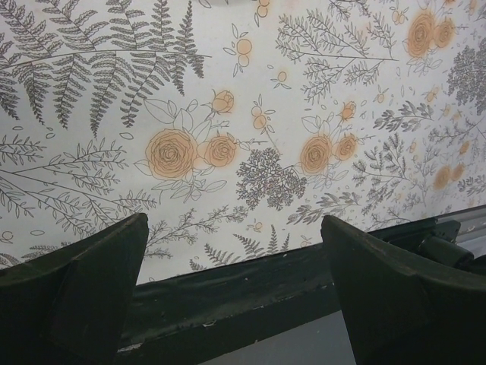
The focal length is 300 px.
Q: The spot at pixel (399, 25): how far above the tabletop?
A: 0.0cm
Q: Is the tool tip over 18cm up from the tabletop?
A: nope
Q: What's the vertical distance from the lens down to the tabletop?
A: 21.7cm
